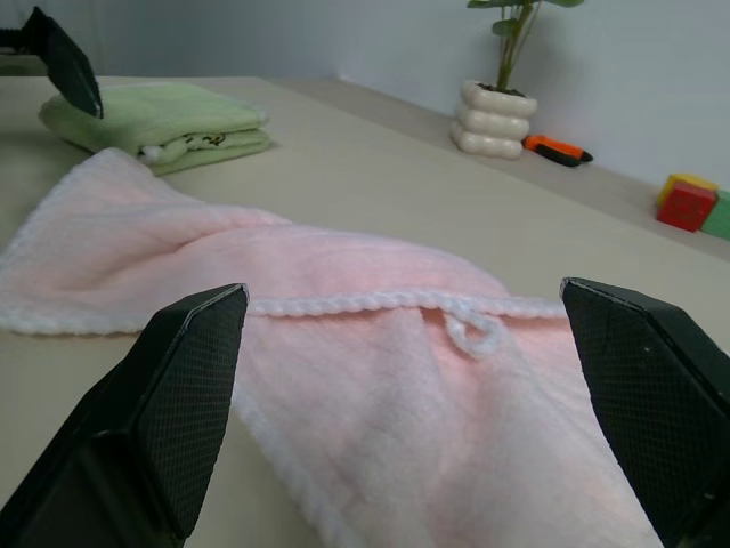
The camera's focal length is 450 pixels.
Which half of the frame is the better place to drop a tool that must not touch the light green cloth at pixel (x=178, y=126), left or right? Right
To retreat from the light green cloth at pixel (x=178, y=126), should a gripper at the image's centre head right or left in the picture? Right
